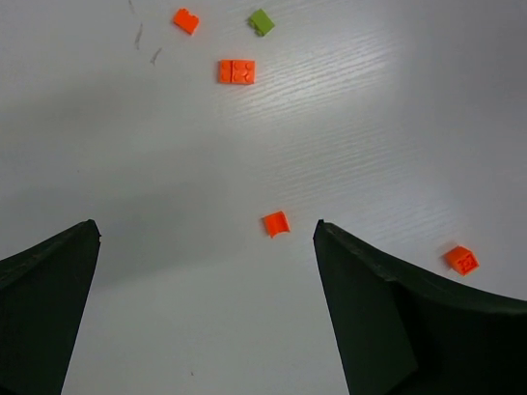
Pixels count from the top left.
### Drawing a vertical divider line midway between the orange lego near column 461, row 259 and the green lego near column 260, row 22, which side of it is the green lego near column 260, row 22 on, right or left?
left

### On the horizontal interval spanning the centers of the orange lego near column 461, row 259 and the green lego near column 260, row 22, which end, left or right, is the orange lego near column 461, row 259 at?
right

